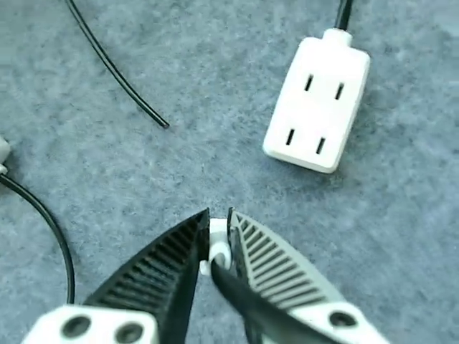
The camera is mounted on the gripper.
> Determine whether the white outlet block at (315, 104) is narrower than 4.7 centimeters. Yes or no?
yes
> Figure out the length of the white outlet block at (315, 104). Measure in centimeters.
5.6
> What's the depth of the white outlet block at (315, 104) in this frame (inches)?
4.9
